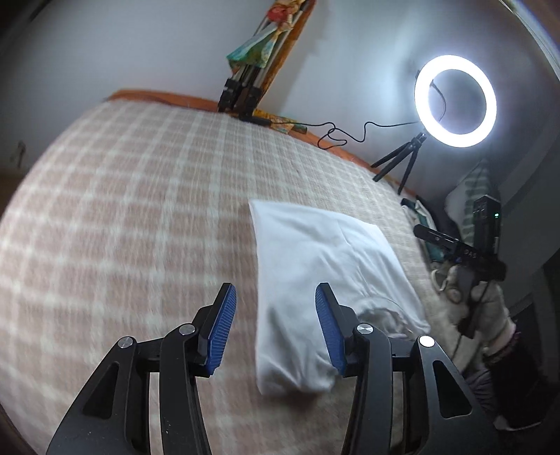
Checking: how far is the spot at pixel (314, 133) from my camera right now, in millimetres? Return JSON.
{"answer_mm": 495}
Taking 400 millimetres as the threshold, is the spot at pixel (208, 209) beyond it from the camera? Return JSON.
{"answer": false}
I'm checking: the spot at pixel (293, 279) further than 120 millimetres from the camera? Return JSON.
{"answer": true}
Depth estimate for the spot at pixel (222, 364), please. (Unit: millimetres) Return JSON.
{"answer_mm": 127}
